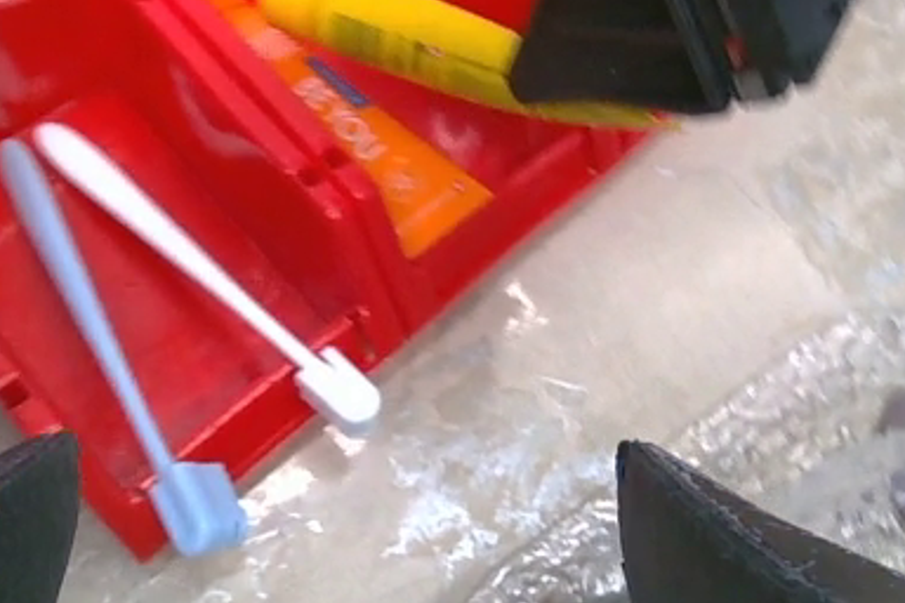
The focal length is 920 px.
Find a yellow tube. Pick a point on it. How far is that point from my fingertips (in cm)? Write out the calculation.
Where the fingertips would meet: at (343, 460), depth: about 14.8 cm
Yellow tube: at (357, 12), depth: about 29.9 cm
Ahead = object depth - fingertip depth = 29.9 - 14.8 = 15.1 cm
Right of the fingertips: about -0.4 cm
Down from the fingertips: about -12.1 cm
Distance = sqrt(ahead^2 + right^2 + down^2) = sqrt(15.1^2 + (-0.4)^2 + (-12.1)^2) = 19.4 cm
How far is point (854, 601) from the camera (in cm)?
8.2
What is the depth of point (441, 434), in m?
0.356
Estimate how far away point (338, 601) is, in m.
0.330
